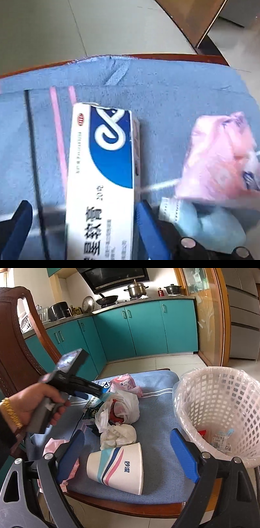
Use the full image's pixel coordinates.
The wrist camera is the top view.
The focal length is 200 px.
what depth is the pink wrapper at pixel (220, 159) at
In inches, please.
3.9 inches
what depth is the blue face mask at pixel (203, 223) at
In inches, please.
3.9 inches
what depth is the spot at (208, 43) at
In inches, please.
42.7 inches
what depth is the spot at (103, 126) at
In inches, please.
5.0 inches
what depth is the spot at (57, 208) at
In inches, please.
4.6 inches
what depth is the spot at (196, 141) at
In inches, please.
4.6 inches
